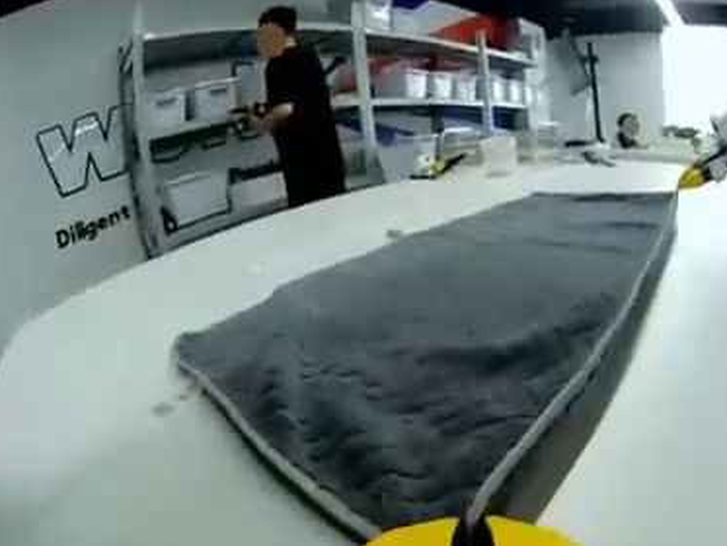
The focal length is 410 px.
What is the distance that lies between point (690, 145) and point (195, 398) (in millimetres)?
3972

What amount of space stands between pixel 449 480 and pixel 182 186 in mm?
2420

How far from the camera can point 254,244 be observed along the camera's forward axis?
79.3 cm

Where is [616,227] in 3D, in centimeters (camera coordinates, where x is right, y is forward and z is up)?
(30.9, 44.5, 6.8)

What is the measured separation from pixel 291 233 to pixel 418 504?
725 mm

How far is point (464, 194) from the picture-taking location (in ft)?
3.06

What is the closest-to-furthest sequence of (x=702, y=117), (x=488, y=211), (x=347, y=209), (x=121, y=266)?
(x=488, y=211) < (x=347, y=209) < (x=121, y=266) < (x=702, y=117)

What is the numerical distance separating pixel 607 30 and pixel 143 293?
21.078ft

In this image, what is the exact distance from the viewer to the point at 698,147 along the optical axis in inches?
104.64

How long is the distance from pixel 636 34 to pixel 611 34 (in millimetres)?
393

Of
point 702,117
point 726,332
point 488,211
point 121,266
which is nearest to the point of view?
point 726,332

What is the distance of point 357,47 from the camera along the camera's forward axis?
8.439ft

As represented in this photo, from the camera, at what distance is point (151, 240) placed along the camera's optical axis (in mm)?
2398

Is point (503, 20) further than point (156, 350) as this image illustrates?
Yes

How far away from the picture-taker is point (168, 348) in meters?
0.36

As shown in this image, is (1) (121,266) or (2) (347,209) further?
(1) (121,266)

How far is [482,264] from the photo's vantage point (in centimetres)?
38.1

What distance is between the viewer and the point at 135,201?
2345 mm

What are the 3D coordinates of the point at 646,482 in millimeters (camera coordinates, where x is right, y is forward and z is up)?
(104, 114, -78)

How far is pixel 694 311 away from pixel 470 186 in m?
0.89

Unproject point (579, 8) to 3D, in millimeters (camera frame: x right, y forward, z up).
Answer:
(2614, 4321, 3844)

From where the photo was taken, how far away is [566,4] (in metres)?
4.25
